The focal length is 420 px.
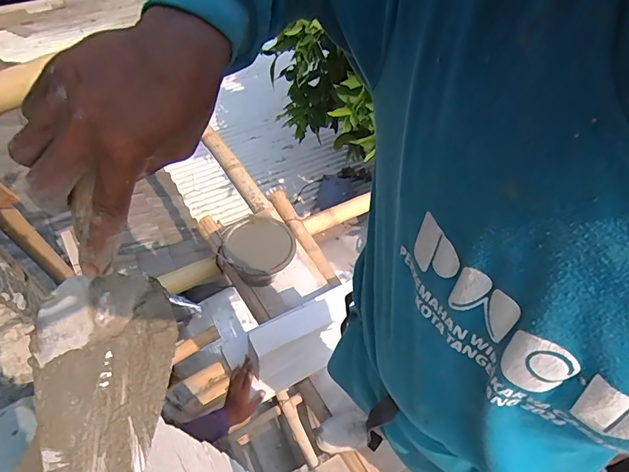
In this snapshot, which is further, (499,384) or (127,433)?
(127,433)

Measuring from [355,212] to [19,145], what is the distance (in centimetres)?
166.6

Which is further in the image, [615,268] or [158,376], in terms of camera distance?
[158,376]

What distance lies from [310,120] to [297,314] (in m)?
1.95

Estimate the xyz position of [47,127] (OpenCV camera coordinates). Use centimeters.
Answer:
(-15.0, -6.1, 23.8)

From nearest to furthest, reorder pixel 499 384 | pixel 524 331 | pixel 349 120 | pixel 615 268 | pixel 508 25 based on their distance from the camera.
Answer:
pixel 615 268, pixel 508 25, pixel 524 331, pixel 499 384, pixel 349 120

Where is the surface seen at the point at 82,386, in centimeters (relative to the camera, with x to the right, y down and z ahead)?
(-15.9, 10.3, 28.9)

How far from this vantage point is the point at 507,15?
0.20 metres

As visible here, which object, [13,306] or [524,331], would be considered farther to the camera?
[13,306]

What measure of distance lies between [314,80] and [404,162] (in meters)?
2.60

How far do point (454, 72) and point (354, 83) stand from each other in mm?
1965

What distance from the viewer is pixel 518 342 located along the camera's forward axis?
0.762 feet

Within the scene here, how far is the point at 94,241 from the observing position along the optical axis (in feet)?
0.83

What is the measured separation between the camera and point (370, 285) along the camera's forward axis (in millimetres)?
426

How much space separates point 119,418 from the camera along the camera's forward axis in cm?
29.0

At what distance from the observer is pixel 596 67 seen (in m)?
0.17

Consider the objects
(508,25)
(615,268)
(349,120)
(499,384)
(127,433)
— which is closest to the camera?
(615,268)

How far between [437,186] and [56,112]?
0.22m

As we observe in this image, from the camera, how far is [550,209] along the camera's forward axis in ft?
0.62

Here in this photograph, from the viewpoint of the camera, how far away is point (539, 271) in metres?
0.20

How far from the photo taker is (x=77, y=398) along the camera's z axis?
28.7 cm

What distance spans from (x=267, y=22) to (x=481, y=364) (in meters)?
0.28

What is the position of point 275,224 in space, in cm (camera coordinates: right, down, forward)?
(-13.7, -4.1, 150.6)
